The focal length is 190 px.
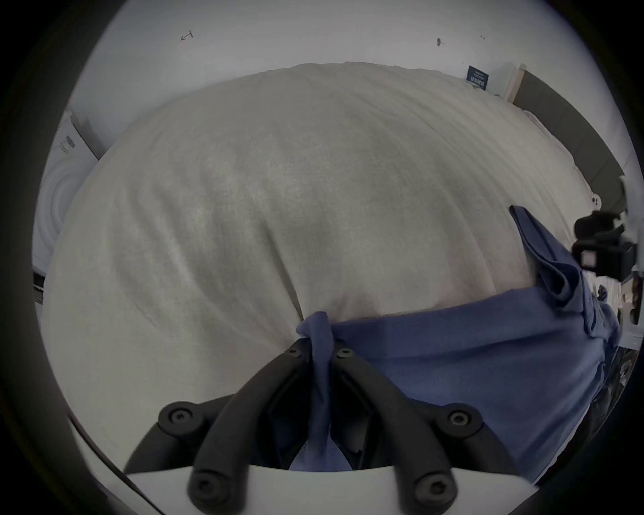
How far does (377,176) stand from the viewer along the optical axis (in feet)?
0.454

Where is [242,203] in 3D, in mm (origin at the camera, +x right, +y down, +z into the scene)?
(-60, -41, 131)

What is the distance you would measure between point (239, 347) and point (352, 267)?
0.079 m

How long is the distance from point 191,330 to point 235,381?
4.2 cm

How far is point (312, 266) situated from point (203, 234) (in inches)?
3.32

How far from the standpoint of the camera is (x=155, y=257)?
11.4cm

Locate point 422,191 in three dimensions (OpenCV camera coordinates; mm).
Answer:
(80, -53, 133)

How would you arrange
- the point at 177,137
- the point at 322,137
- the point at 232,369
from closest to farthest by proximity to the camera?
the point at 232,369
the point at 322,137
the point at 177,137

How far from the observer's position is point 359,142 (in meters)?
0.159

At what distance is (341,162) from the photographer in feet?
0.477

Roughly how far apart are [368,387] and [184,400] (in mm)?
112

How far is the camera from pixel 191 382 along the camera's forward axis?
0.266ft

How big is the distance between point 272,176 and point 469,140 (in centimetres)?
26.2

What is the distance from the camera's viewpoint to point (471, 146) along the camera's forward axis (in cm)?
17.1

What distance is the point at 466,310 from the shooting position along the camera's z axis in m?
0.101

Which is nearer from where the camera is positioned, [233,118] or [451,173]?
[451,173]

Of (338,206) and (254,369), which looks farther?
(338,206)

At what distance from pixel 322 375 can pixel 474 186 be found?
20.3 cm

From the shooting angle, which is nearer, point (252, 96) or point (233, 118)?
point (233, 118)

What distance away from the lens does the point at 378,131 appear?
16.9 cm

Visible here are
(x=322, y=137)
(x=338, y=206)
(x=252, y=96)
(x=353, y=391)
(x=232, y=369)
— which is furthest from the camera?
(x=252, y=96)

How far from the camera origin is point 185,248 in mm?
117

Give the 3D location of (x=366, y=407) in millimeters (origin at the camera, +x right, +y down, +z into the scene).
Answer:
(16, 54, 54)
